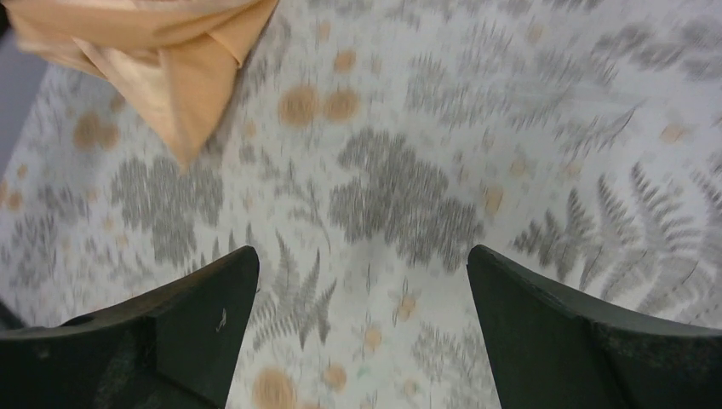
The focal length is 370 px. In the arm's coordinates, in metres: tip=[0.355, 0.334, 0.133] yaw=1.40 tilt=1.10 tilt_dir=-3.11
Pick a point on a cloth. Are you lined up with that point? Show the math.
Cloth: pixel (442, 125)
Spot straight below the gripper: (426, 264)
Offset right in the image ≈ 0.016 m
Offset up in the image ≈ 0.100 m
Image right, in the arm's axes = (cos(yaw), sin(yaw)) = (cos(1.40), sin(1.40)) = (0.170, 0.985)
Image up, in the arm's axes = (-sin(yaw), cos(yaw)) = (-0.985, 0.170)
Move = offset right × image right + offset up × image up = 0.016 × (0.170, 0.985) + 0.100 × (-0.985, 0.170) = (-0.096, 0.033) m
New position = tip + move = (0.355, 0.334) + (-0.096, 0.033) = (0.259, 0.367) m
Length of the move = √((-0.096)² + 0.033²) = 0.102 m
Lined up (within 0.02 m)? 0.102 ≥ 0.02, so no
